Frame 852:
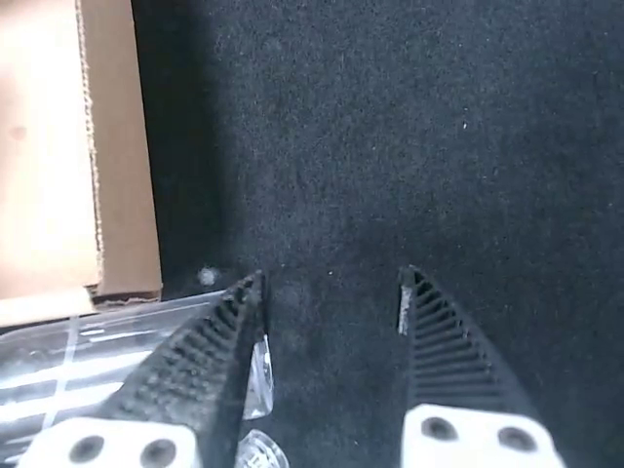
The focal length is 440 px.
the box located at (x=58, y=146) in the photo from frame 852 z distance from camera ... 17.7 centimetres.
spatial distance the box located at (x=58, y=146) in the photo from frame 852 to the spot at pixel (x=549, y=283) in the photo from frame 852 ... 19.8 centimetres.
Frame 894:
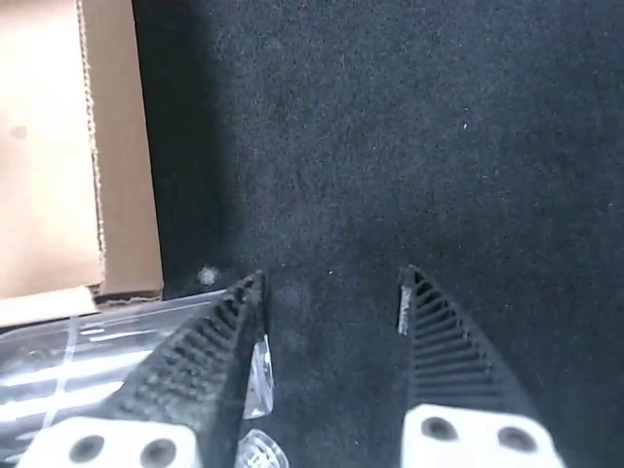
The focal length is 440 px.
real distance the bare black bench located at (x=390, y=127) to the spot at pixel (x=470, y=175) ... 3.6 centimetres.
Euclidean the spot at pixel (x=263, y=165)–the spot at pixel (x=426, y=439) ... 12.4 centimetres.
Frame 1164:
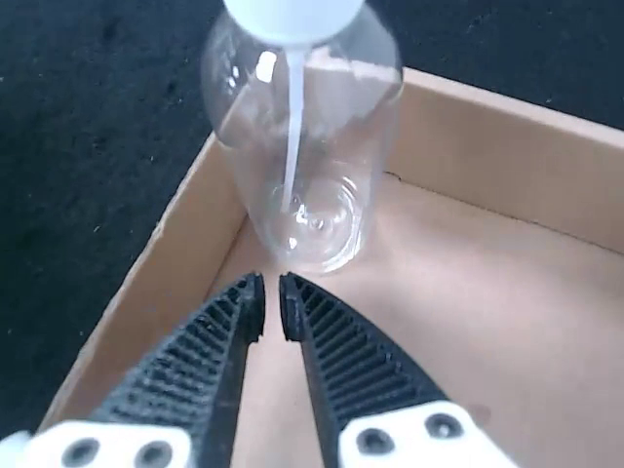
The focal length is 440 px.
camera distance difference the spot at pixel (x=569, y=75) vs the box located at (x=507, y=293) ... 3.2 centimetres.
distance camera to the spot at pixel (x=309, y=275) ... 16.9 centimetres.
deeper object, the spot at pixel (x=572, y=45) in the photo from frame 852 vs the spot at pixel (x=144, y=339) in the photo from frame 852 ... The spot at pixel (x=572, y=45) in the photo from frame 852.
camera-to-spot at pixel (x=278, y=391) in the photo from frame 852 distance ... 16.7 centimetres.
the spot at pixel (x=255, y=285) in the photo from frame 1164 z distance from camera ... 12.4 centimetres.
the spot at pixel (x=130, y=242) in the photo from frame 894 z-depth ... 14.2 centimetres.
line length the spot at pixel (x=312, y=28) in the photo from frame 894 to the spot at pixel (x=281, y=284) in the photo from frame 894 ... 10.4 centimetres.
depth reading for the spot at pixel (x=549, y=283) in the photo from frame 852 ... 16.7 centimetres.
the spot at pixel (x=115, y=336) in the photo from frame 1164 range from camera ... 12.4 centimetres.
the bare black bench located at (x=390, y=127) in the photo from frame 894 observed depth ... 17.6 centimetres.
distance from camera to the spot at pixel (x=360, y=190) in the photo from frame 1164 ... 17.6 centimetres.
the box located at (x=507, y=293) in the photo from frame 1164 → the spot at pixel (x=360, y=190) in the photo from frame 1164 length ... 6.6 centimetres.
